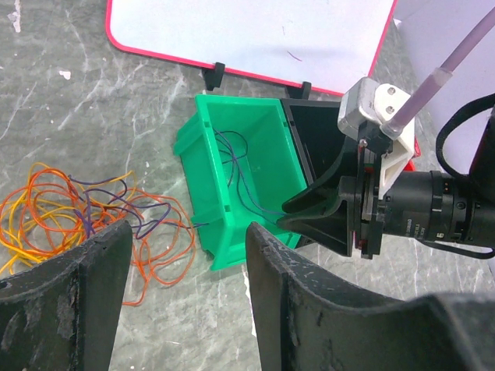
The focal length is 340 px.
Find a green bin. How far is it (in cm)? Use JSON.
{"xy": [252, 117], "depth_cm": 41.8}
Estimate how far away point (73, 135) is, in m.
0.360
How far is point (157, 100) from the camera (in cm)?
42.4
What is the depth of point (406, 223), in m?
0.265
